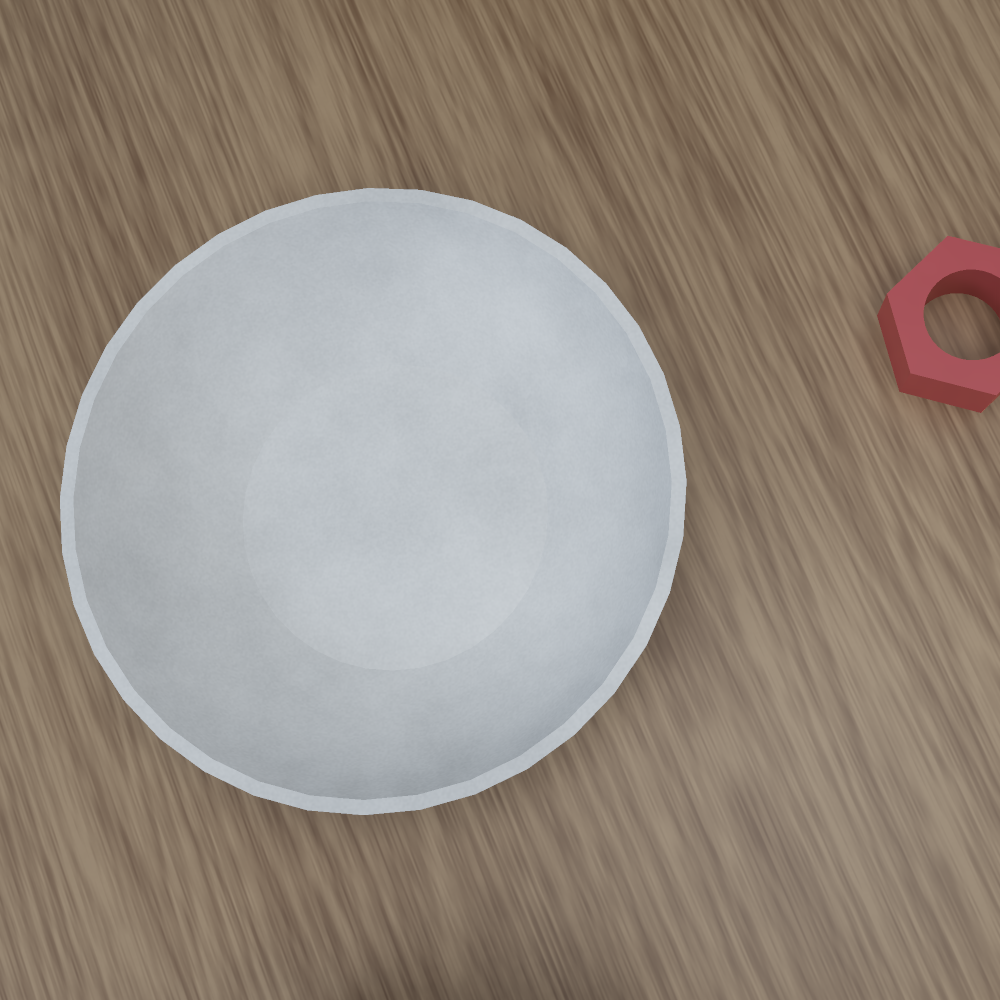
Operator: What's the distance from my viewpoint to the bowl at column 373, row 501, in centimetres?
Robot: I'd say 35.0 centimeters.
Operator: Distance of the nut at column 913, row 341 from the lens, in centimetres?
Robot: 33.0 centimeters.
Operator: Let me know the depth of the spot at column 904, row 554. I need it in centimetres.
Robot: The spot at column 904, row 554 sits about 33.9 centimeters away.
Operator: depth of the spot at column 40, row 557
I need it in centimetres.
Robot: I'd estimate 36.1 centimeters.
Operator: In three-dimensional space, how far apart are the nut at column 913, row 341 and the bowl at column 373, row 501, in centimetres?
Robot: I'd say 12.5 centimeters.
Operator: Give an estimate of the distance between the spot at column 522, row 353 and the spot at column 327, row 792. I need it in centimetres.
Robot: Roughly 10.6 centimeters in a straight line.
Operator: In this picture, how far from the camera is the spot at column 522, row 353, in centimetres?
Robot: 34.4 centimeters.
